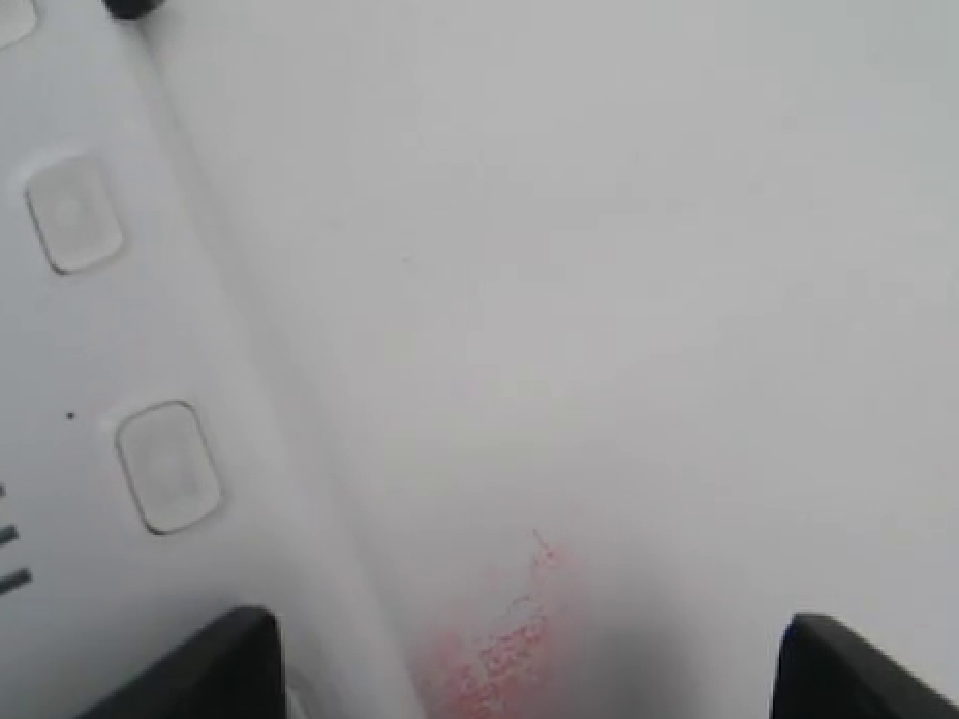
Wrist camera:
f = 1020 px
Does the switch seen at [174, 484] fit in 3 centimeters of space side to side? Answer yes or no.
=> Yes.
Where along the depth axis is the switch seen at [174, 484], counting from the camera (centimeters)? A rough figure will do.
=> 14 centimeters.
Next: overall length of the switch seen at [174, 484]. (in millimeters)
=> 18 millimeters.
